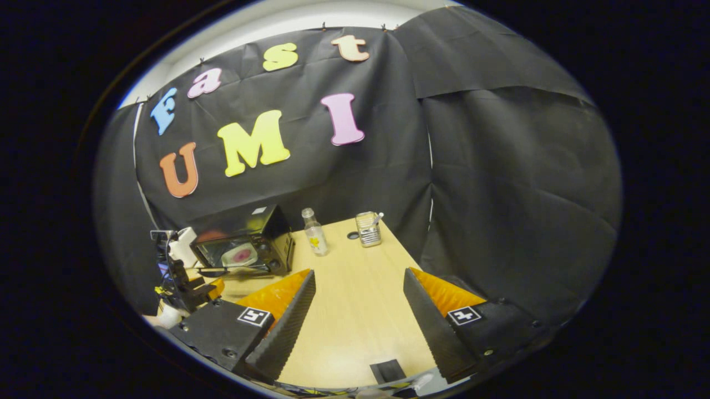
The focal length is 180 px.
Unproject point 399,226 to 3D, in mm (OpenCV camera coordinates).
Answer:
(264, 155, 1058)

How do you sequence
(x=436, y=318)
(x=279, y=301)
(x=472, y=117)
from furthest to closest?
(x=472, y=117)
(x=279, y=301)
(x=436, y=318)

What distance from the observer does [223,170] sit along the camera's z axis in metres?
0.699

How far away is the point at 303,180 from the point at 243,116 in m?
0.518

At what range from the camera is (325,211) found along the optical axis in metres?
0.922

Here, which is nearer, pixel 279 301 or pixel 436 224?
pixel 279 301

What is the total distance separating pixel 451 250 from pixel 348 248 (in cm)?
71.6

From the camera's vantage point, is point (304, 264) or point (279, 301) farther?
point (304, 264)

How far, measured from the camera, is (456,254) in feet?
3.004

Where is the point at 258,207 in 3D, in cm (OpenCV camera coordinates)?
(-48.8, 2.0, 80.4)

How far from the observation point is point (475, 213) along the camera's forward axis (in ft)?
2.396

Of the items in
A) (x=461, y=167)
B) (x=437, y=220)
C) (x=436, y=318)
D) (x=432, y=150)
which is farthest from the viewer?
(x=437, y=220)

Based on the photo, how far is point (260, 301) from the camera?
8.7 centimetres

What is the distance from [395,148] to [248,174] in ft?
2.514

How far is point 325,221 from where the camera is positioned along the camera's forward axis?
0.941m

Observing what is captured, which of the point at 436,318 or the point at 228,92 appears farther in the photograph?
the point at 228,92

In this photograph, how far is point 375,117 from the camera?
0.814m

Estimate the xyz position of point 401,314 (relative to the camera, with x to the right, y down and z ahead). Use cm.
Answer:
(10.5, 28.5, 32.3)

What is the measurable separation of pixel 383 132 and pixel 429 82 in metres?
0.426

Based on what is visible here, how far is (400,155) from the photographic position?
2.944ft

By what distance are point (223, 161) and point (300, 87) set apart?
56.8 cm

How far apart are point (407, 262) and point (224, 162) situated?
93.9 cm

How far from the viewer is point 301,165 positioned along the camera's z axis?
818 millimetres
